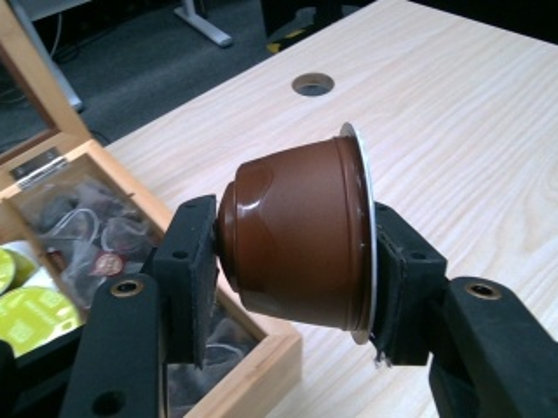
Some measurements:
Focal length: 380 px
depth check: the brown coffee capsule located at (300, 230) vs pixel (344, 378), which is farther
Answer: pixel (344, 378)
Find the distance between the tea bags located at (86, 230) and the brown coffee capsule located at (300, 230). Measure in cm.
Answer: approximately 22.0 centimetres
Which of the tea bags located at (86, 230) and pixel (187, 399) is the camera farther from?
Answer: the tea bags located at (86, 230)
